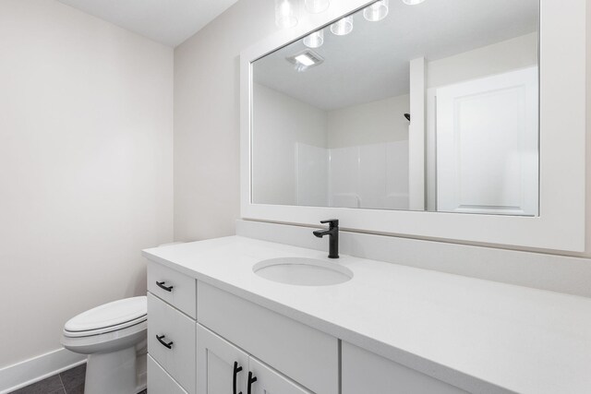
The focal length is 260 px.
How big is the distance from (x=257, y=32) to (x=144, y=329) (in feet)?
6.01

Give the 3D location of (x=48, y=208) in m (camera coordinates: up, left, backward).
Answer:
(-0.07, 1.60, -1.70)

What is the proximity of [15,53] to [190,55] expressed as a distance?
3.43 ft

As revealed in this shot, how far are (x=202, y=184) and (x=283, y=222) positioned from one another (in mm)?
909

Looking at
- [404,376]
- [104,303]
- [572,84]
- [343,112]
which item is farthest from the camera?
[104,303]

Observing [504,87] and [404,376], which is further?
[504,87]

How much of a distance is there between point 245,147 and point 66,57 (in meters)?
1.39

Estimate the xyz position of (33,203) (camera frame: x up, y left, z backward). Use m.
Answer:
(-0.04, 1.64, -1.65)

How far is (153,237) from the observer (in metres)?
2.20

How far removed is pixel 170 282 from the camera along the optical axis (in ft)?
3.52

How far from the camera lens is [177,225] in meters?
2.28

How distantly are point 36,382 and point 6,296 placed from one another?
0.57m

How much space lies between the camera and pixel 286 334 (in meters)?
0.65

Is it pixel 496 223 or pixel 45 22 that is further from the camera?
pixel 45 22

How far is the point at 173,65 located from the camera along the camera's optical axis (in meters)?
2.33

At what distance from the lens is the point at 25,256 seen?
5.34 ft

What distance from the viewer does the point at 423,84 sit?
0.96 meters

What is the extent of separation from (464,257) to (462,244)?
0.05m

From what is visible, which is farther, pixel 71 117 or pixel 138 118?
pixel 138 118

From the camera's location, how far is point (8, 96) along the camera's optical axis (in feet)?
5.15

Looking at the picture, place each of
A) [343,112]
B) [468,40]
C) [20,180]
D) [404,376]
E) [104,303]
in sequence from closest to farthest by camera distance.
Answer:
[404,376] < [468,40] < [343,112] < [20,180] < [104,303]

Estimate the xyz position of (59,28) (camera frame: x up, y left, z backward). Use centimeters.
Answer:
(112, 157, -174)

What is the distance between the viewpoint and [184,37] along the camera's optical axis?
7.04ft
